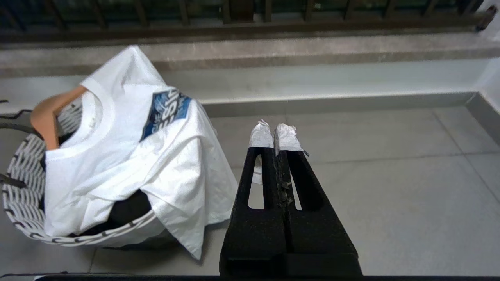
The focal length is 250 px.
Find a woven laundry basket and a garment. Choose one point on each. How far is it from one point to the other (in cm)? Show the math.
Woven laundry basket: pixel (143, 234), depth: about 43.9 cm
Garment: pixel (145, 146), depth: about 45.2 cm
Offset in the image plane: about 15.3 cm
Depth offset = 45.2 - 43.9 = 1.3 cm
Total distance = sqrt(offset in the image plane^2 + depth offset^2) = sqrt(15.3^2 + 1.3^2) = 15.4 cm
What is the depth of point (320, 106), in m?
0.95
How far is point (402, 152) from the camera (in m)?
0.86
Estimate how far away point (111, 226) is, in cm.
43.3
